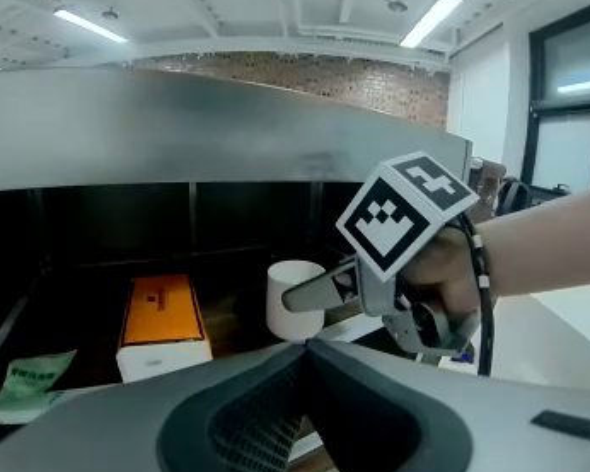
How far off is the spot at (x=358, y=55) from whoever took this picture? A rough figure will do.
approximately 120 in
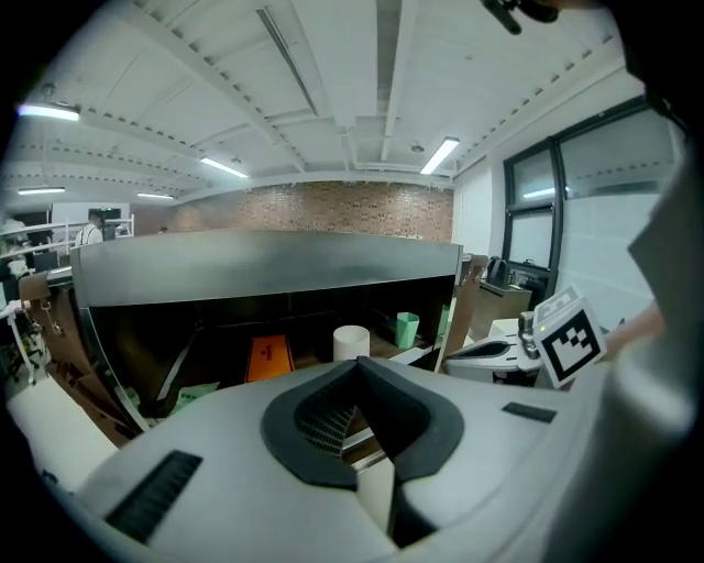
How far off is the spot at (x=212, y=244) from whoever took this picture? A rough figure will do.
approximately 6 in
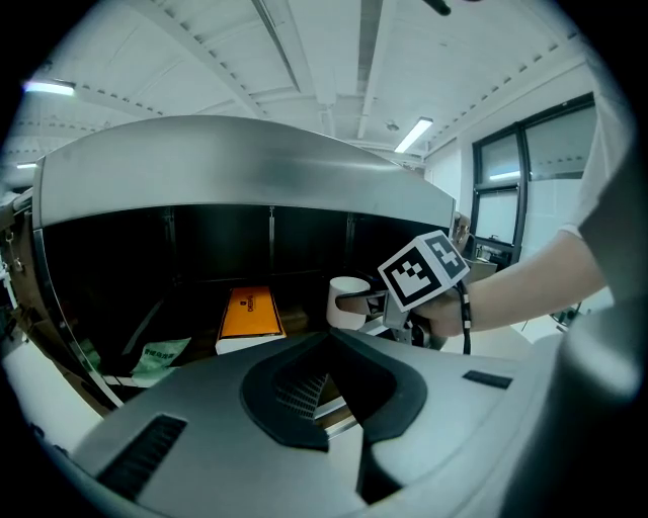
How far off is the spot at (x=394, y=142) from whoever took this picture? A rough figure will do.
approximately 108 in
